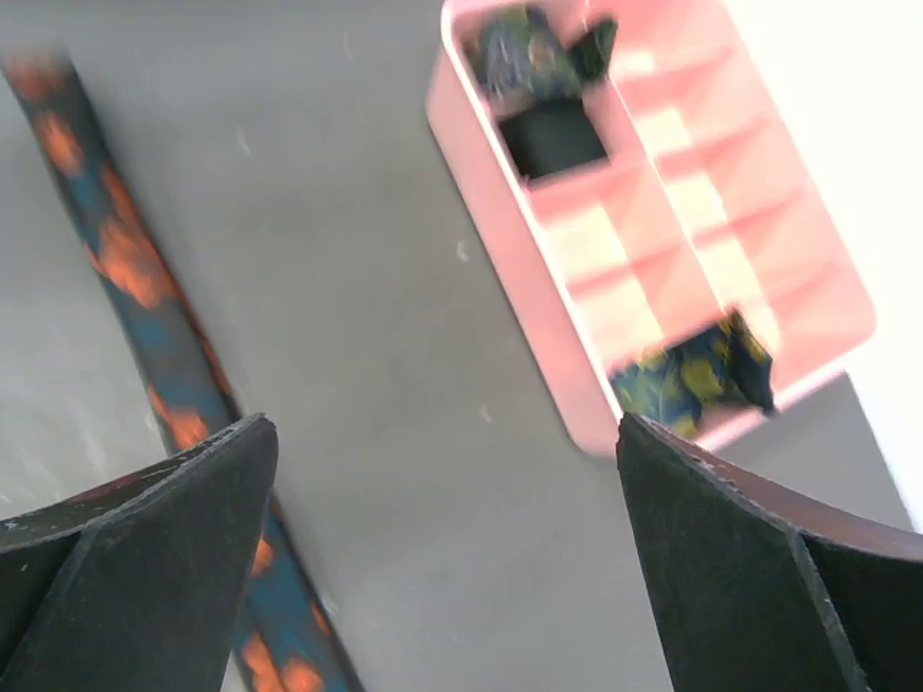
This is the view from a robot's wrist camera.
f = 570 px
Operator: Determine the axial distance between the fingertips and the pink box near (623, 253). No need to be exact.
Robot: 252 mm.
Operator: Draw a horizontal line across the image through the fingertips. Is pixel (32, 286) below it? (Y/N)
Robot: N.
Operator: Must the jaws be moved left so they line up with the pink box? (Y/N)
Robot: N.
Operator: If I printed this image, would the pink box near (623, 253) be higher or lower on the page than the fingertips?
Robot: Higher.
